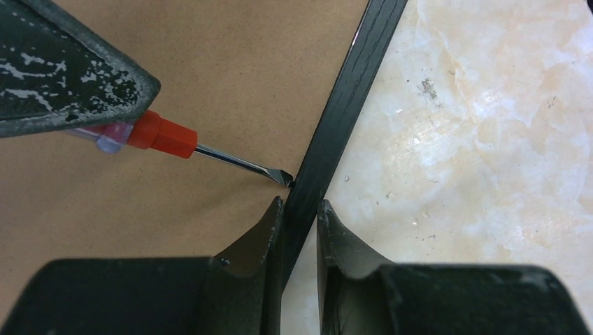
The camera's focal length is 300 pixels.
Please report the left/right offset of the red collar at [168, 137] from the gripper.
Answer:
Left by 4.2 centimetres.
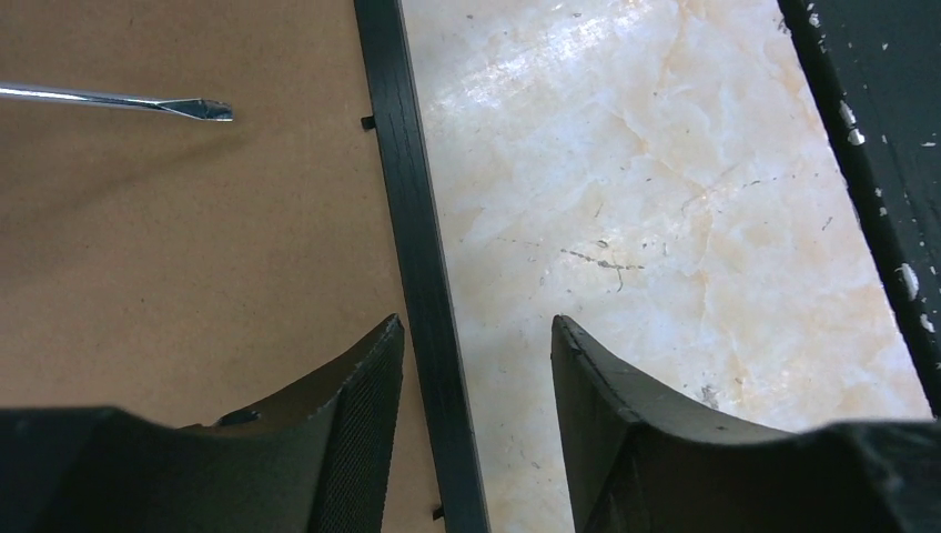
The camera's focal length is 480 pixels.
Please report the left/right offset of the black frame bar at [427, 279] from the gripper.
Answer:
Left by 1.9 centimetres.
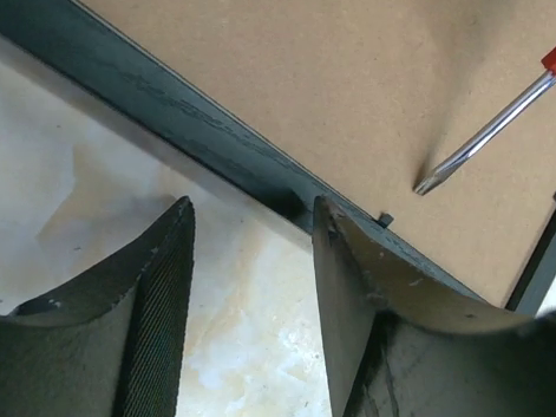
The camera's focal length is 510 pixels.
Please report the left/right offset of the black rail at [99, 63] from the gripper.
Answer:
Left by 4.0 centimetres.
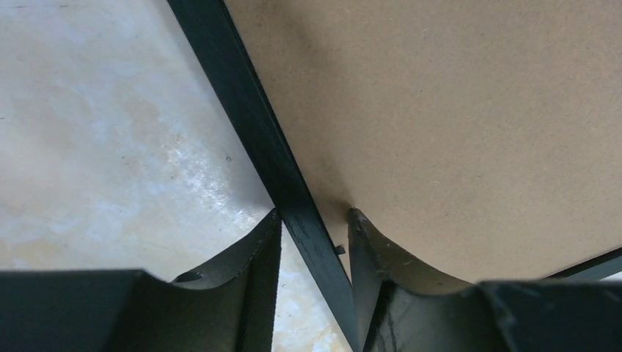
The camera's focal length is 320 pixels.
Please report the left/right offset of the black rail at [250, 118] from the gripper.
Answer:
Left by 2.7 centimetres.
